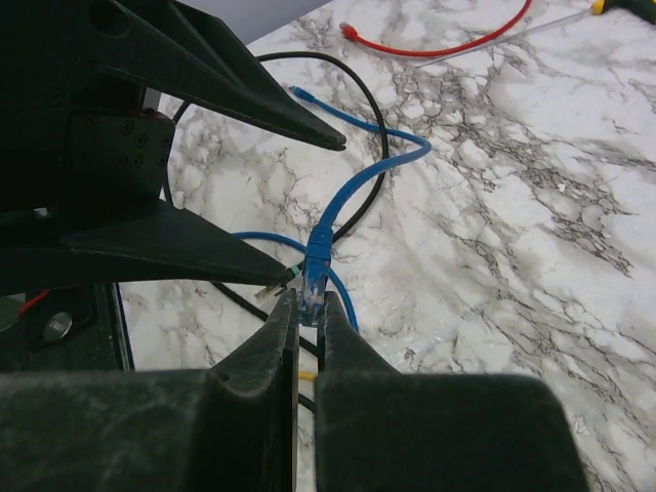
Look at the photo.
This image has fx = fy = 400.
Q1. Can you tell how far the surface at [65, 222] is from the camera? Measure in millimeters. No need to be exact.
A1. 145 millimeters

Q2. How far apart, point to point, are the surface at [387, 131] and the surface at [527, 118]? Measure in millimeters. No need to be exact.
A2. 137 millimeters

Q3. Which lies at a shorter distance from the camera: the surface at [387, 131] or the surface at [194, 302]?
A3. the surface at [194, 302]

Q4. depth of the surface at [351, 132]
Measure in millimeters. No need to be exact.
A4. 440 millimeters

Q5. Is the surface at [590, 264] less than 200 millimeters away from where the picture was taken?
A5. nope

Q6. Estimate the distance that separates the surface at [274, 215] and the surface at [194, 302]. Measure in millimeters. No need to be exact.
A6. 113 millimeters

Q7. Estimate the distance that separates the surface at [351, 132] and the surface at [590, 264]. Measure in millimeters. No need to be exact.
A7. 263 millimeters

